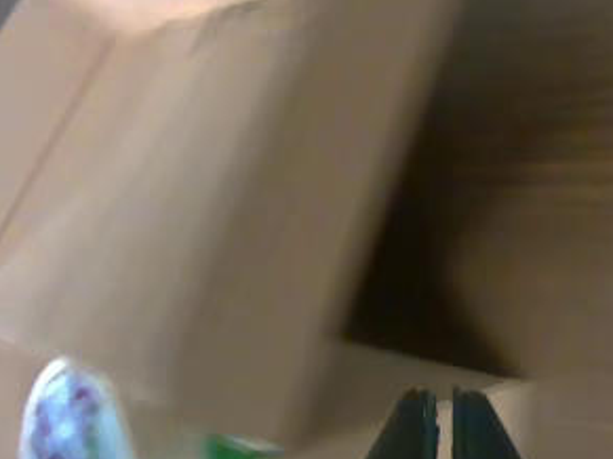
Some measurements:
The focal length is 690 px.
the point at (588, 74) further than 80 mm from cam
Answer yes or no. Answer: yes
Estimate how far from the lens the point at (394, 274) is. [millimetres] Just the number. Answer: 253
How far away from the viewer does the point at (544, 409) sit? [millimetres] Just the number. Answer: 206
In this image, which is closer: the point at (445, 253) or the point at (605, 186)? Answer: point at (605, 186)
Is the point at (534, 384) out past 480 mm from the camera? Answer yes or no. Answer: no
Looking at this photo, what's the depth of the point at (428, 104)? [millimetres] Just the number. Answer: 240
